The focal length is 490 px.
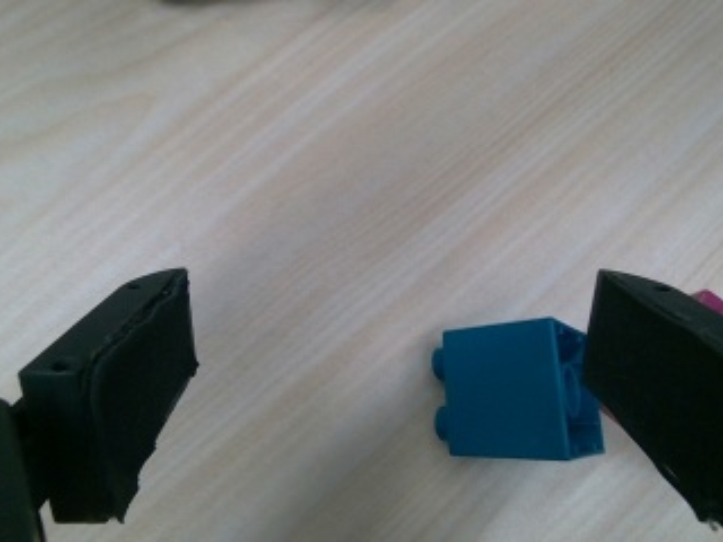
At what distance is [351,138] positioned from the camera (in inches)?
6.36

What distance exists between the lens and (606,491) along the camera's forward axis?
0.14m

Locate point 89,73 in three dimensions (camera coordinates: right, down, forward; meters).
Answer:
(-0.092, -0.067, 0.162)

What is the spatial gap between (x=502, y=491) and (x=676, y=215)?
0.10m

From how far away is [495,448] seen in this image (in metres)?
0.12

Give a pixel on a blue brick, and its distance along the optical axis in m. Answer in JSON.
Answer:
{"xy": [516, 391], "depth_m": 0.118}

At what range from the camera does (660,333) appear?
79mm

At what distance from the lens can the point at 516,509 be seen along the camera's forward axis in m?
0.13

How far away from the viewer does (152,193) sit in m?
0.15

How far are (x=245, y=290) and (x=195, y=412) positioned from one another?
0.04 m

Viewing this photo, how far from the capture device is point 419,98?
168 millimetres

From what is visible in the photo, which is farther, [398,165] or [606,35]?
[606,35]

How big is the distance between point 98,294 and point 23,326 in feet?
0.07

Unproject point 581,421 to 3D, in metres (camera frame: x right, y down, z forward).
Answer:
(0.054, 0.037, 0.122)

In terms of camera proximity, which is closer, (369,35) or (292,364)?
(292,364)

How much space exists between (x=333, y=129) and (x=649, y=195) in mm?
106

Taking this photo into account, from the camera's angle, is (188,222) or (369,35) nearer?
(188,222)

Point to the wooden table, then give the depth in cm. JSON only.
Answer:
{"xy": [319, 145], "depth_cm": 16.0}

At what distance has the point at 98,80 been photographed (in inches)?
6.36
